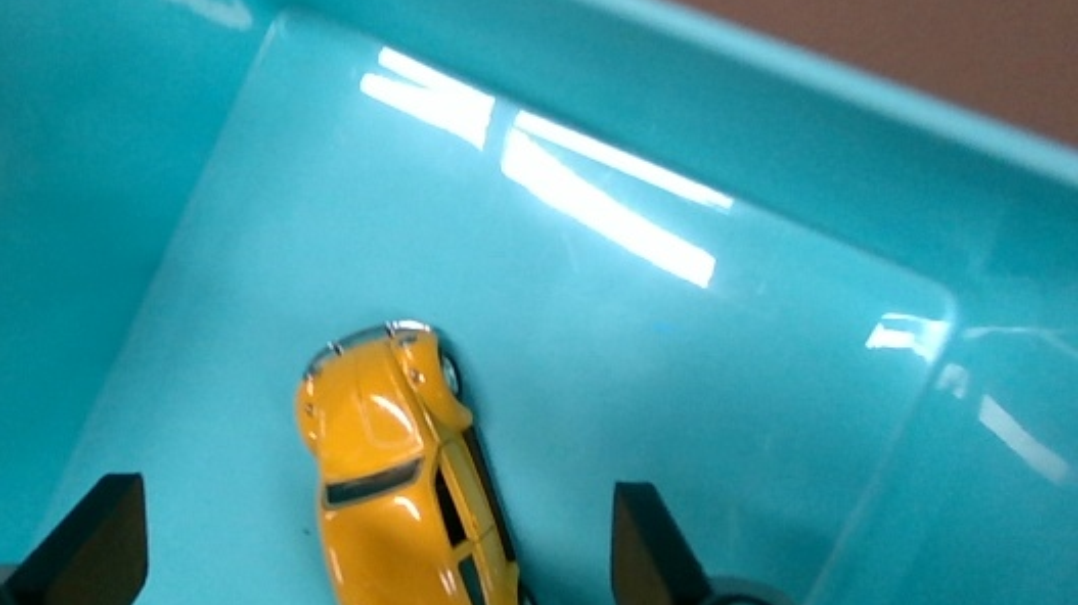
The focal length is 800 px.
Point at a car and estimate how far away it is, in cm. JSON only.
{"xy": [412, 532], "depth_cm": 21.1}
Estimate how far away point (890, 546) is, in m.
0.198
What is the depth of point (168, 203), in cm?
26.2
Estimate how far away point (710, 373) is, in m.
0.219
